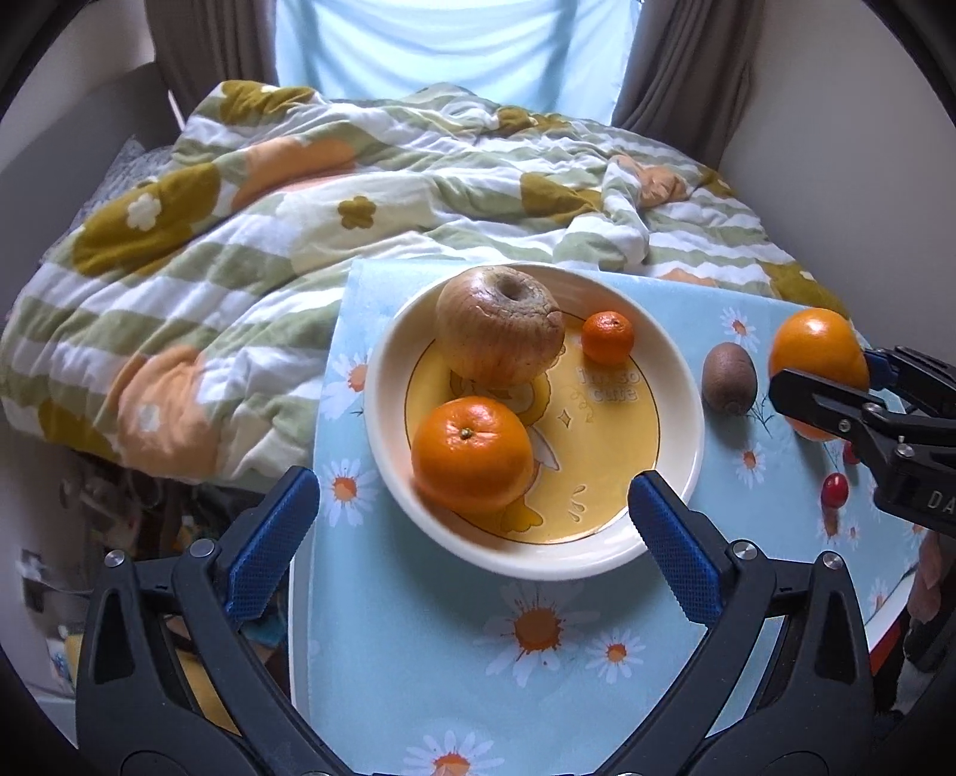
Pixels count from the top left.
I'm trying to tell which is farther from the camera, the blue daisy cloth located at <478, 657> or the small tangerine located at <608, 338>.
The small tangerine.

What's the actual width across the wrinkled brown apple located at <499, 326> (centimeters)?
6.7cm.

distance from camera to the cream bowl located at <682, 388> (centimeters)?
20.8cm.

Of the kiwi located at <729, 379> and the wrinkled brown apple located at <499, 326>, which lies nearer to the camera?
The wrinkled brown apple.

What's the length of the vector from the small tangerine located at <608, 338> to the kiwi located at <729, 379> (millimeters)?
101mm.

